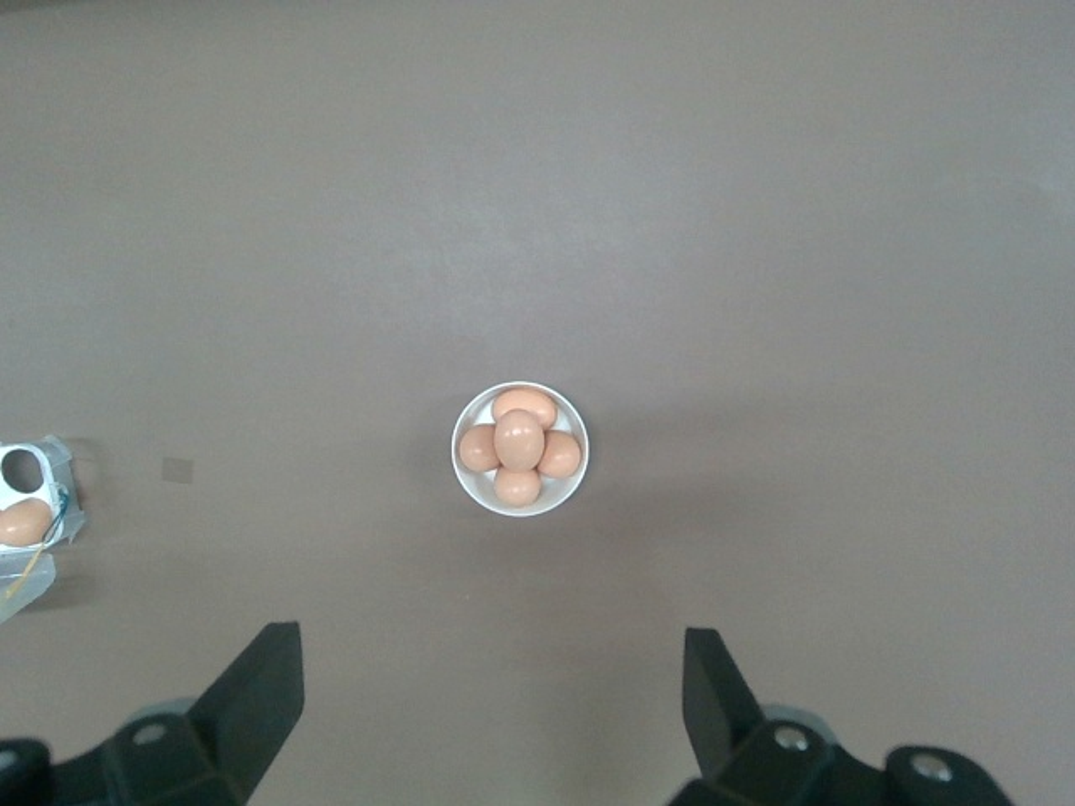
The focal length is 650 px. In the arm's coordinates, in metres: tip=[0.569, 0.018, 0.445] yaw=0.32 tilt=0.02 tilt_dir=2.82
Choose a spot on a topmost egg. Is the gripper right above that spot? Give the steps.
Topmost egg: at (518, 437)
Where the gripper would land: (534, 429)
Offset right in the picture ~ -0.014 m
Offset up in the picture ~ -0.006 m
Picture right, in the arm's axes = (cos(yaw), sin(yaw)) = (cos(0.32), sin(0.32)) = (0.949, 0.315)
Picture up, in the arm's axes = (-sin(yaw), cos(yaw)) = (-0.315, 0.949)
Move = offset right * picture right + offset up * picture up = -0.014 * (0.949, 0.315) + (-0.006) * (-0.315, 0.949) = (-0.011, -0.010) m
Goal = tip + move = (0.569, 0.018) + (-0.011, -0.010) = (0.558, 0.008) m
Distance to move = sqrt((-0.011)**2 + (-0.010)**2) = 0.015 m
Lined up (within 0.02 m)? 0.015 < 0.02, so yes
